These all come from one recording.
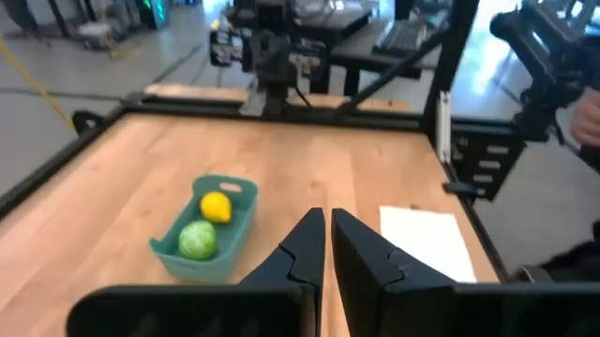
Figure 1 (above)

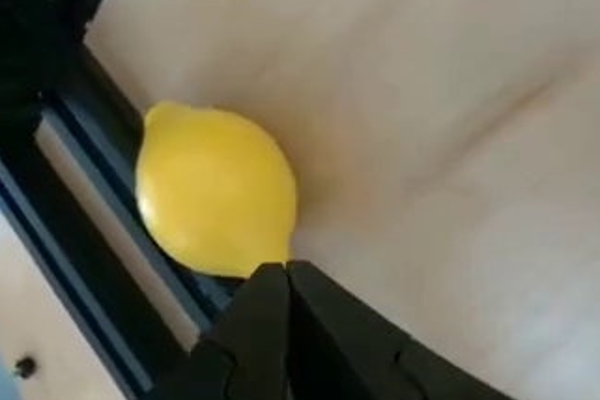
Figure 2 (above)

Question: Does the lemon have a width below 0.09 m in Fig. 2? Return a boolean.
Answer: true

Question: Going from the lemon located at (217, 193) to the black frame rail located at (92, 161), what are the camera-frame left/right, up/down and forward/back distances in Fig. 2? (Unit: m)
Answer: left: 0.045 m, up: 0.010 m, forward: 0.050 m

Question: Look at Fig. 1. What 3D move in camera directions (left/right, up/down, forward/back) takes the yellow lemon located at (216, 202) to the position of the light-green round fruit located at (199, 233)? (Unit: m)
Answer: left: 0.007 m, down: 0.035 m, back: 0.052 m

